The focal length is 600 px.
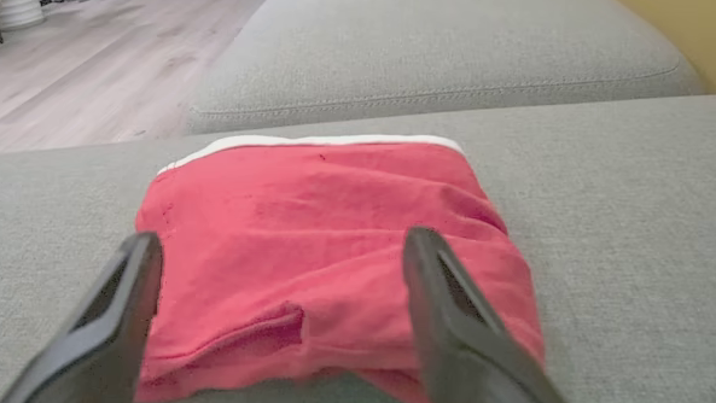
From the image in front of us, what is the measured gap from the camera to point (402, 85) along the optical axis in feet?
2.077

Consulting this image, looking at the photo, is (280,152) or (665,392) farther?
(280,152)

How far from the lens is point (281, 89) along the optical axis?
65.0 cm

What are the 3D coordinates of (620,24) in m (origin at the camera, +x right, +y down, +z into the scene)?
(0.290, -0.199, 0.710)

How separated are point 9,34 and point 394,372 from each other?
352.4 centimetres

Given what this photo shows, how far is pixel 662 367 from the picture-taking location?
22.9 cm

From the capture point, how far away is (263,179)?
25.5 cm

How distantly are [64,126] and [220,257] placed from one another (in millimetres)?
1645

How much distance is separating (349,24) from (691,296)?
0.588 metres

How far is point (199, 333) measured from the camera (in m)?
0.202

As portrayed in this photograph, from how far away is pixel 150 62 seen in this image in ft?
6.941

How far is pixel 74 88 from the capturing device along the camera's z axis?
195.5 centimetres

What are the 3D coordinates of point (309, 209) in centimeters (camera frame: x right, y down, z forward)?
(-2.0, 0.3, 24.2)

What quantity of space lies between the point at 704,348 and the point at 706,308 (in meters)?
0.023

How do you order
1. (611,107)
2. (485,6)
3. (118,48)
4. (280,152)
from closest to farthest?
(280,152) → (611,107) → (485,6) → (118,48)

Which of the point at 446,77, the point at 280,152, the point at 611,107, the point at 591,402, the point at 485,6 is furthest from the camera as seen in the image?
the point at 485,6

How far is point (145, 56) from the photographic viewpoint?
222.0cm

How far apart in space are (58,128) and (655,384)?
1727mm

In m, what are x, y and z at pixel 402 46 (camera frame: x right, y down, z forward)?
(0.049, -0.175, 0.684)

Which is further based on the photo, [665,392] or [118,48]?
[118,48]

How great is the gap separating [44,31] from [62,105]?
4.542ft

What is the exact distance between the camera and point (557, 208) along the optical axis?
32.1 centimetres

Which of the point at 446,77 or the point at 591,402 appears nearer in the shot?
the point at 591,402
